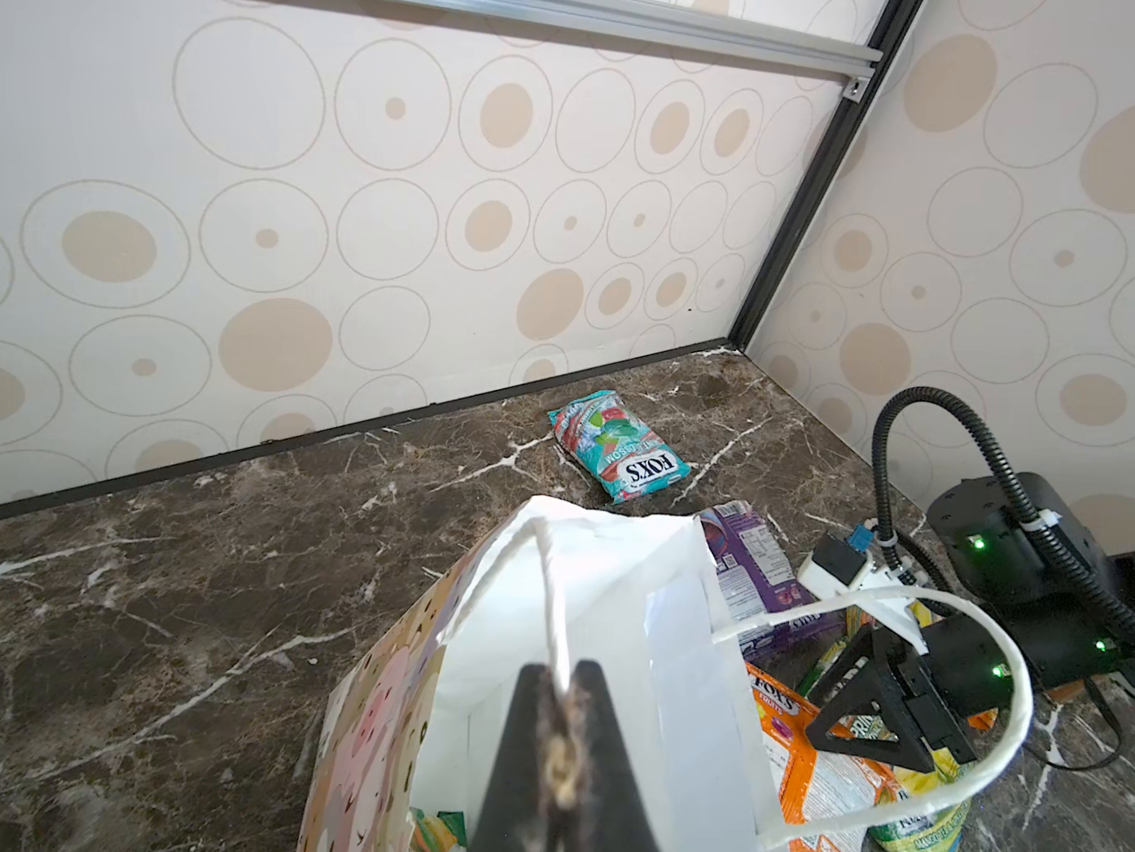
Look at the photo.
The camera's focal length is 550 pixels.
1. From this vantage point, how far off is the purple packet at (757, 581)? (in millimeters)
554 mm
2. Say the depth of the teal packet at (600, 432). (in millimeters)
652 mm
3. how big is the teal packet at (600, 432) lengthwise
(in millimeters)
140 mm
